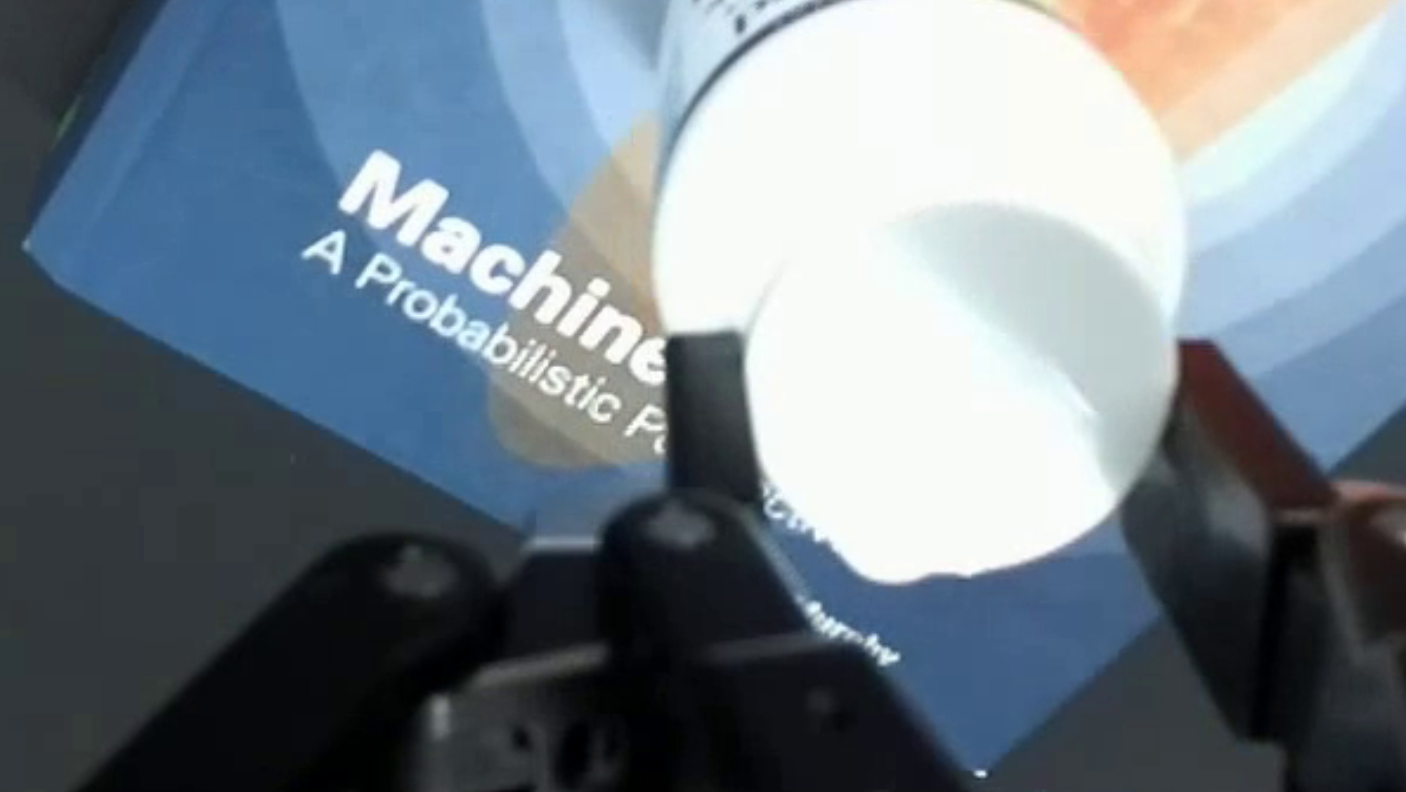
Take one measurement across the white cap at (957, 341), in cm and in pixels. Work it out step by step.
True size ≈ 3.6 cm
Opposite edges: (942, 207), (983, 571)
Size in the image = sqrt((983 - 942)^2 + (571 - 207)^2) = 366 px
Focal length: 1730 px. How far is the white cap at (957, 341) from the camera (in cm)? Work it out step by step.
Distance from the camera = focal length * true size / size in the image = 1730 * 3.6 / 366 = 17.0 cm
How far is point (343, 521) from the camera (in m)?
0.369
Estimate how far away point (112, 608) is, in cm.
38.4
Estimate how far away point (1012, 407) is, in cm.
16.2
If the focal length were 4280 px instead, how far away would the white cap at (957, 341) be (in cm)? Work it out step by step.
Distance from the camera = focal length * true size / size in the image = 4280 * 3.6 / 366 = 42.1 cm
